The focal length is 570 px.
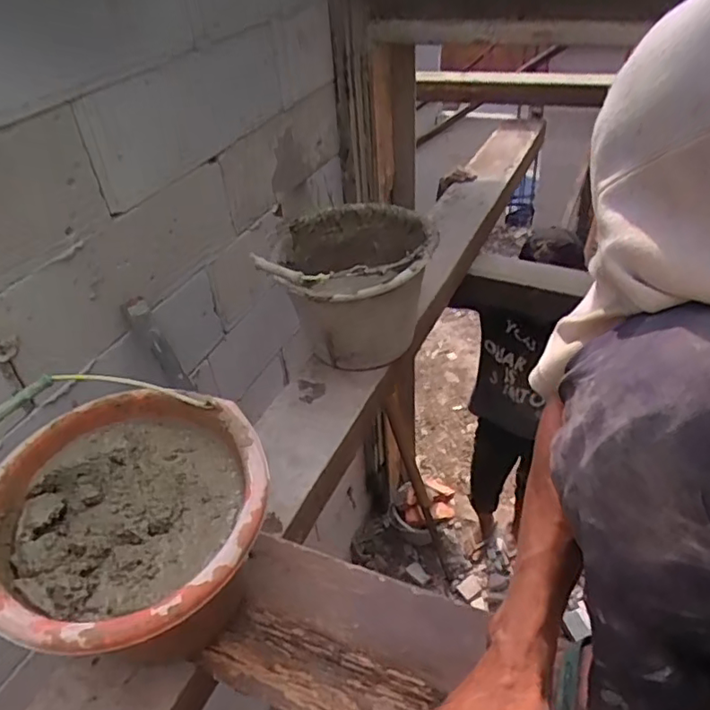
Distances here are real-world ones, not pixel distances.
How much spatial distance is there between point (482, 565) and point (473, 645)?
6.683 ft

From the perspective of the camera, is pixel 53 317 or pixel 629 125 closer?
pixel 629 125

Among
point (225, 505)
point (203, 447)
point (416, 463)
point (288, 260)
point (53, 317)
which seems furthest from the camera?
point (416, 463)

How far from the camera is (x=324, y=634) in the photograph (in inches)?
24.55

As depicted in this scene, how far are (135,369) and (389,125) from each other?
1633 mm

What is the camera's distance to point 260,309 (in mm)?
1391

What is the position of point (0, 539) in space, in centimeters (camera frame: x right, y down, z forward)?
(-34.1, 17.7, 55.2)

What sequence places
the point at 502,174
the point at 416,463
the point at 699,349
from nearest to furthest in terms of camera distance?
the point at 699,349 → the point at 502,174 → the point at 416,463

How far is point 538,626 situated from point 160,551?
332mm

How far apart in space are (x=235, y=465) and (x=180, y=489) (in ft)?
0.193

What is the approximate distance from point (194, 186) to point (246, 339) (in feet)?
1.292

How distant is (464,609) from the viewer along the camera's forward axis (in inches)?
25.03

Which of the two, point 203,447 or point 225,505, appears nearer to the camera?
point 225,505

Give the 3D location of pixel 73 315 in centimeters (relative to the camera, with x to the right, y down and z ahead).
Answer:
(-45.2, -6.4, 92.2)

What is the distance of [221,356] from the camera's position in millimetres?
1380

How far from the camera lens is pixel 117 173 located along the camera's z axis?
96.7 centimetres

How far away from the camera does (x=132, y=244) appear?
1030 millimetres

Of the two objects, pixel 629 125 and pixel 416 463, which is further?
pixel 416 463

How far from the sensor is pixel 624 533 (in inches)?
9.85

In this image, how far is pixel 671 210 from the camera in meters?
0.241

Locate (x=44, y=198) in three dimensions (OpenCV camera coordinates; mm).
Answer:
(-452, -228, 835)

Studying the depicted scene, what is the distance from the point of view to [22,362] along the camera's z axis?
0.866 m

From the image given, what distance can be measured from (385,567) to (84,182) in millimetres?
2062
